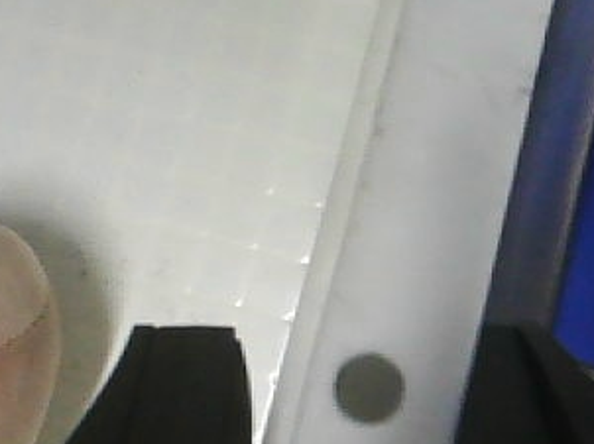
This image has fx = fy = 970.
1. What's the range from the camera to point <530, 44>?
approx. 10.7 cm
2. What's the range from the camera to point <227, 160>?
approx. 33.4 cm
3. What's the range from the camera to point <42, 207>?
approx. 34.3 cm
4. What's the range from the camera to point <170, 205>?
approx. 33.6 cm
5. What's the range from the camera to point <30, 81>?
approx. 34.9 cm
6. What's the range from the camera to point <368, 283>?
approx. 10.4 cm
